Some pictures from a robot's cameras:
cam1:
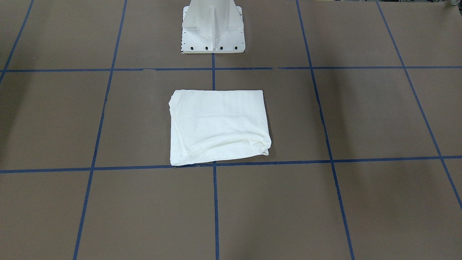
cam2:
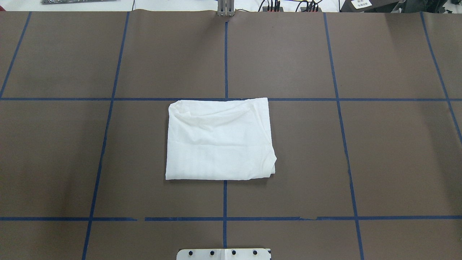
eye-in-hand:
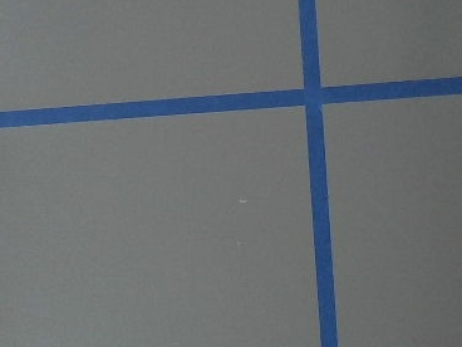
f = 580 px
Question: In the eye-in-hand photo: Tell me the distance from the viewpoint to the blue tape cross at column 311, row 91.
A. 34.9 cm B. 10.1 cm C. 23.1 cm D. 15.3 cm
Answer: A.

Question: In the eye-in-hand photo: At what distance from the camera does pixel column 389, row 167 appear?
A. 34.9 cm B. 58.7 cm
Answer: A.

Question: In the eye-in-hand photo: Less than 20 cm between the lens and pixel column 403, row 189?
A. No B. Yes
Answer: A.

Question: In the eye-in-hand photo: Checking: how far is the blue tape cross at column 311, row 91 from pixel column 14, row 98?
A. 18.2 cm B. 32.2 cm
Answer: A.

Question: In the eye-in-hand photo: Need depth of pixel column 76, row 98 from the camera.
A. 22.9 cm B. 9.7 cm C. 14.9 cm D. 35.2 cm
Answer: D.

